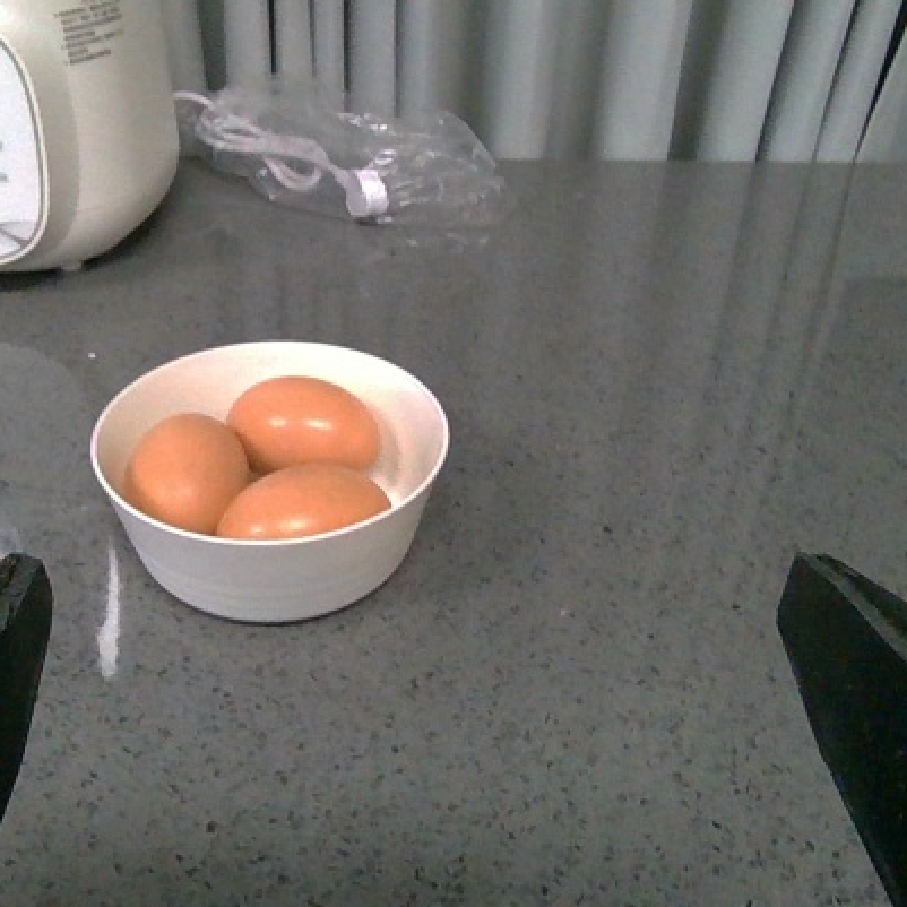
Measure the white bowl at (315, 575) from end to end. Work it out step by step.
Real span ≈ 11.1 cm
Endpoints: (100, 481), (433, 481)
Span in pixels = 433 - 100 = 333 px
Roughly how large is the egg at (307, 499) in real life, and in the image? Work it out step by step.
Real span ≈ 5.0 cm
Endpoints: (223, 516), (376, 486)
Span in pixels = √((376 - 223)² + (516 - 486)²) = 156 px
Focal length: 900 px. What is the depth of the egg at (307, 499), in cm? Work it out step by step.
Distance from the camera = focal length × real span / span in pixels = 900 × 5.0 / 156 = 28.8 cm
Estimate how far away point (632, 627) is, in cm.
28.7
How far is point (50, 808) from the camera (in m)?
0.236
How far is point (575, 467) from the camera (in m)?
0.364
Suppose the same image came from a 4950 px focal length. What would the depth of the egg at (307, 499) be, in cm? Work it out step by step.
Distance from the camera = focal length × real span / span in pixels = 4950 × 5.0 / 156 = 158.7 cm
